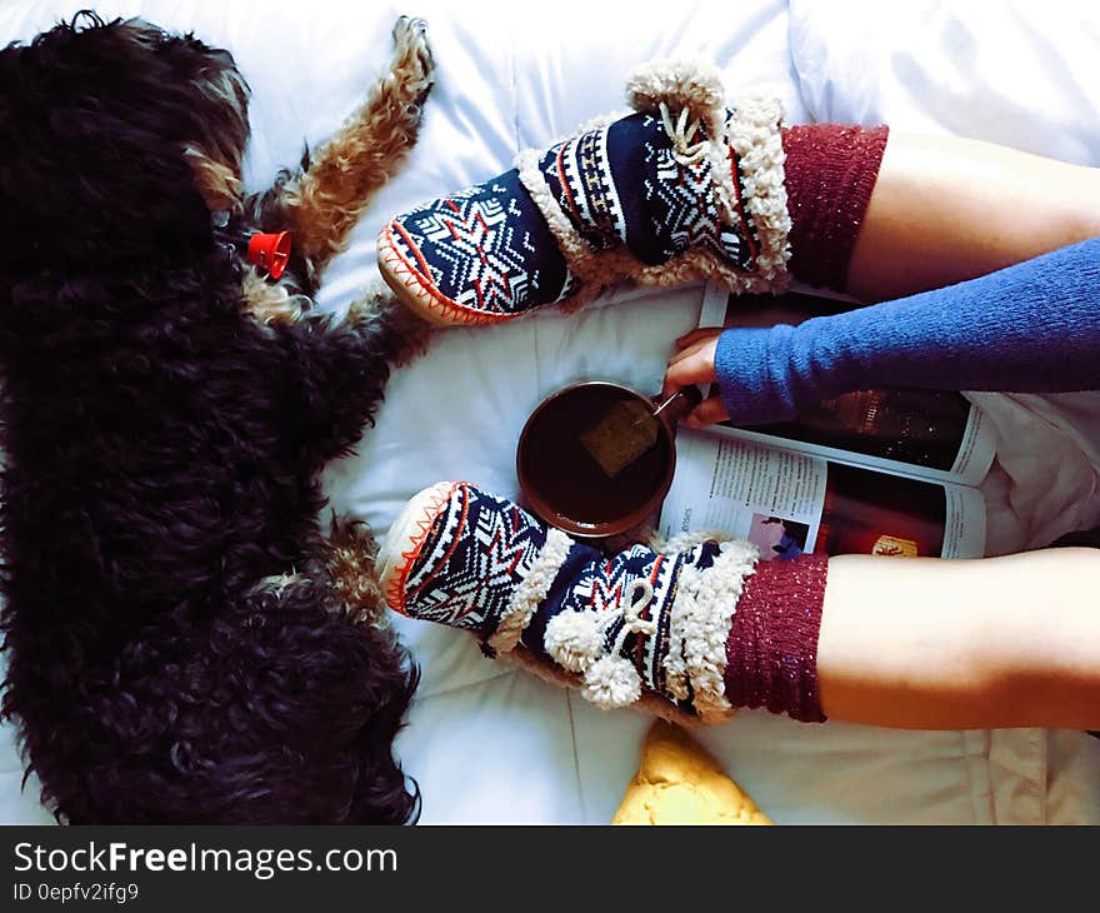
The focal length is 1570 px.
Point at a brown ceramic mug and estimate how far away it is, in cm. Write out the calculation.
Location: (580, 475)
Edges: (520, 490), (700, 398)
Size in pixels = sqrt((700 - 520)^2 + (490 - 398)^2) = 202 px
Real size: about 15.5 cm
Distance = focal length * real size / size in pixels = 1570 * 15.5 / 202 = 120.5 cm
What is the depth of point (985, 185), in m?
1.101
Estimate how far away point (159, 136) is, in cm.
109.3
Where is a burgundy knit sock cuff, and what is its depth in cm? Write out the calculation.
Location: (778, 639)
Edges: (769, 709), (789, 562)
Size in pixels = sqrt((789 - 769)^2 + (709 - 562)^2) = 148 px
Real size: about 10.5 cm
Distance = focal length * real size / size in pixels = 1570 * 10.5 / 148 = 111.4 cm
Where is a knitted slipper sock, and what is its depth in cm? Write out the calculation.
Location: (614, 605)
Edges: (381, 549), (813, 658)
Size in pixels = sqrt((813 - 381)^2 + (658 - 549)^2) = 446 px
Real size: about 32.6 cm
Distance = focal length * real size / size in pixels = 1570 * 32.6 / 446 = 114.8 cm
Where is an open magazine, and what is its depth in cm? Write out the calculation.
Location: (839, 472)
Edges: (676, 467), (984, 477)
Size in pixels = sqrt((984 - 676)^2 + (477 - 467)^2) = 308 px
Real size: about 23.4 cm
Distance = focal length * real size / size in pixels = 1570 * 23.4 / 308 = 119.3 cm
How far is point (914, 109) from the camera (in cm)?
116.6
